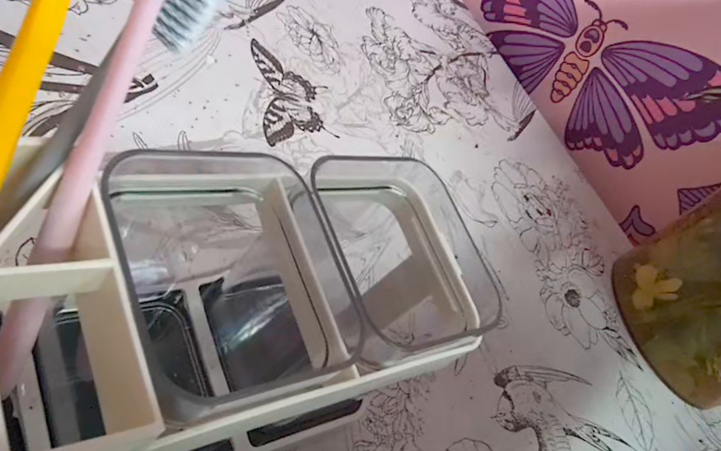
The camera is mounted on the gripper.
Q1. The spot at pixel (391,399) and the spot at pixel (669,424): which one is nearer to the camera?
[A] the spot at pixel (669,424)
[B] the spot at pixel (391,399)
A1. B

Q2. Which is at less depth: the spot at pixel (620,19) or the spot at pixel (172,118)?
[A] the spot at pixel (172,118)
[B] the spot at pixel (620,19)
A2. A

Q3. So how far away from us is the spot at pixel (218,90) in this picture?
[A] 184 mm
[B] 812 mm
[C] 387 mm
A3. C

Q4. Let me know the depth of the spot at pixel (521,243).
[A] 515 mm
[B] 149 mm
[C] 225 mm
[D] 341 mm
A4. A

